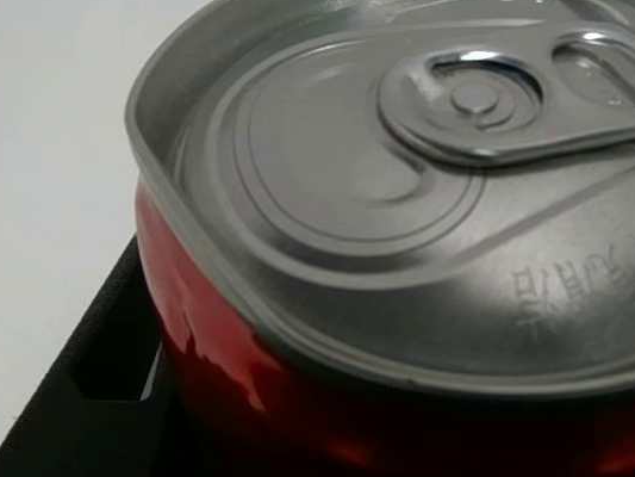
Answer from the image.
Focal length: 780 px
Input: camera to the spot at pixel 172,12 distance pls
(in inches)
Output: 13.4 inches
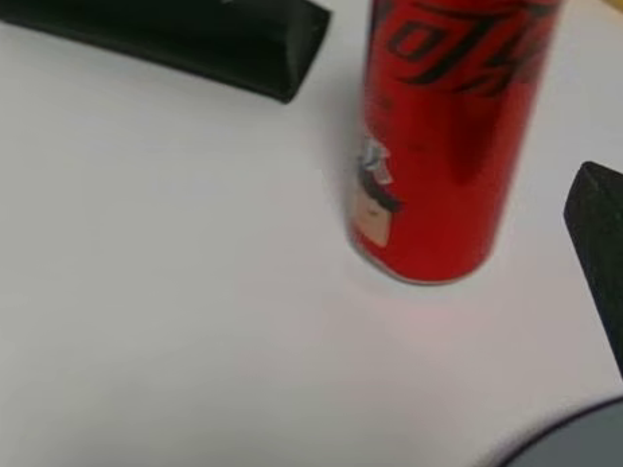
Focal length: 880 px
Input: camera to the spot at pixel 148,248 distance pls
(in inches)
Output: 14.6 inches
